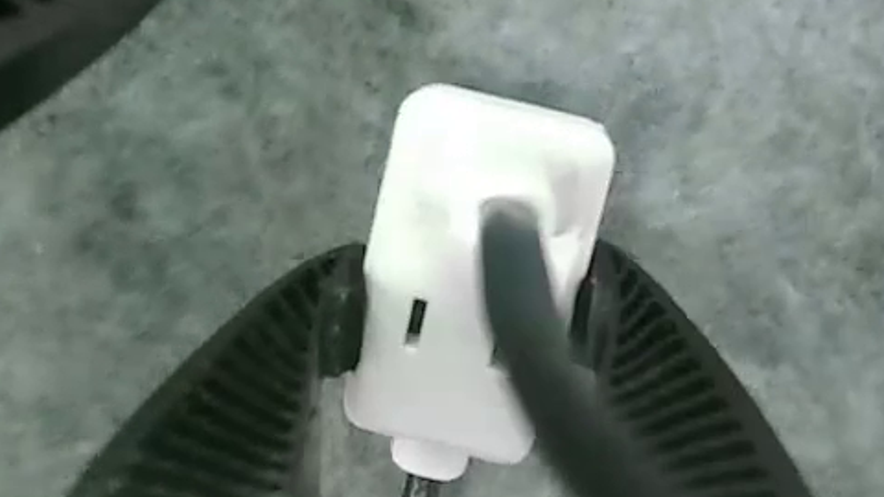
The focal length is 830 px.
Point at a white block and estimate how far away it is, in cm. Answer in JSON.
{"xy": [481, 179], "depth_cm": 11.0}
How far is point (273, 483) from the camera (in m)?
0.083
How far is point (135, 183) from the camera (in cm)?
12.9
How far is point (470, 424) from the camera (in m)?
0.115
